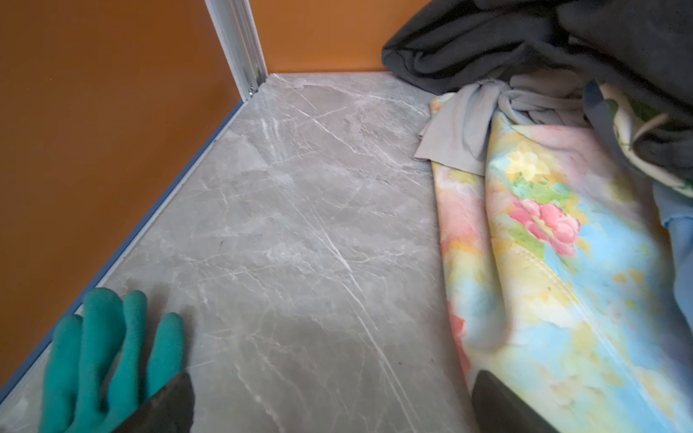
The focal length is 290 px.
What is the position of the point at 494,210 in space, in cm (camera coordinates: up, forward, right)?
(0.3, 18.9, 9.5)

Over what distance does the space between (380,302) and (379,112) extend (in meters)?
0.217

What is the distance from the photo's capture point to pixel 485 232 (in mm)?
192

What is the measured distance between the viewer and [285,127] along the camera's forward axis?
333mm

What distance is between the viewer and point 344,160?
0.283 metres

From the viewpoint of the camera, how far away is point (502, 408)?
7.9 cm

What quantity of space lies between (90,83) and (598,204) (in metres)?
0.418

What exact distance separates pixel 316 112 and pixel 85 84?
0.221 metres

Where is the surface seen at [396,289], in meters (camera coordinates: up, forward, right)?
(-0.046, 0.192, 0.033)

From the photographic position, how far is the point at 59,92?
0.235 meters

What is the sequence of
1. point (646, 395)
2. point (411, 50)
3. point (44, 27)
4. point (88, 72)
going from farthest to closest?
point (411, 50), point (88, 72), point (44, 27), point (646, 395)

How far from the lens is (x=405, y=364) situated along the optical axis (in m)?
0.162

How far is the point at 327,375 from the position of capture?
0.534ft

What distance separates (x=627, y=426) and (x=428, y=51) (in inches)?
13.29

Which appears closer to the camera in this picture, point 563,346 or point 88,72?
point 563,346

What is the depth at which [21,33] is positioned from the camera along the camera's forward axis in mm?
209

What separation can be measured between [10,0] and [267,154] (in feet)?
0.677

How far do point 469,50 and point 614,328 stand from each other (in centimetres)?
24.1

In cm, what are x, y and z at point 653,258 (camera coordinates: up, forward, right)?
(-2.3, 16.9, 17.5)

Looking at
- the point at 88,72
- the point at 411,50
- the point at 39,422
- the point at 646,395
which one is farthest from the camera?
the point at 411,50

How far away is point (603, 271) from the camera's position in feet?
0.556

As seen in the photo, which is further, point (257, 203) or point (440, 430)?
point (257, 203)

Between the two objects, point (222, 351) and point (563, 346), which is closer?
point (563, 346)
